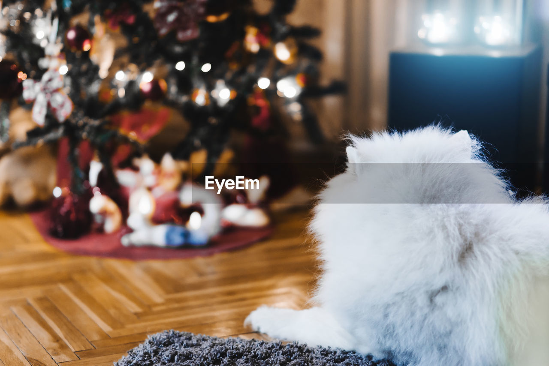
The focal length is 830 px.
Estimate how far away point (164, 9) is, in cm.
210.2
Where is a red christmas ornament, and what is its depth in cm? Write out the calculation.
Position in the image: (70, 215)
Edges: (61, 238), (86, 192)
Apparent size = √((86 - 61)² + (238 - 192)²) = 52 px
Physical size ≈ 13.8 cm
Distance from the camera = focal length · physical size / apparent size = 830 · 13.8 / 52 = 220.3 cm
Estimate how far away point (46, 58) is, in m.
2.092
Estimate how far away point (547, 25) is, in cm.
242.7
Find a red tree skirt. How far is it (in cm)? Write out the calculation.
Position in the image: (145, 253)
Edges: (45, 240), (269, 235)
Apparent size = √((269 - 45)² + (240 - 235)²) = 224 px
Physical size ≈ 58.5 cm
Distance from the camera = focal length · physical size / apparent size = 830 · 58.5 / 224 = 216.8 cm
